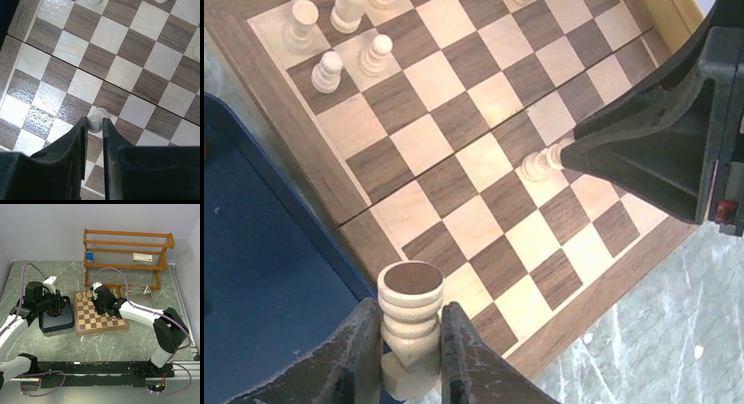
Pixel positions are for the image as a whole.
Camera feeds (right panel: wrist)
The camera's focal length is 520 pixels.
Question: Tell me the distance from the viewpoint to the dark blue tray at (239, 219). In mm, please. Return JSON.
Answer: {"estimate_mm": 290}

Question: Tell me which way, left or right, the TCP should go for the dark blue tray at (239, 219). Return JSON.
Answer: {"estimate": "left"}

